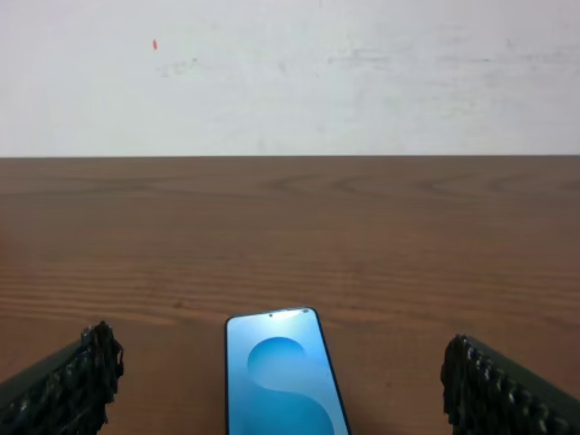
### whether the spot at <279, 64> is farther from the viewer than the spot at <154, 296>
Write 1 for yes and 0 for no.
1

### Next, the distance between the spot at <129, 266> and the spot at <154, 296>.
5.8 cm.

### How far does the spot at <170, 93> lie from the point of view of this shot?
57.4 cm.

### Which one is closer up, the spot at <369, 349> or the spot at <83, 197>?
The spot at <369, 349>.

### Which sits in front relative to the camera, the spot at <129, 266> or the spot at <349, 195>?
The spot at <129, 266>.

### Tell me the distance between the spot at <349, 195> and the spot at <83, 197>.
34.9 cm.

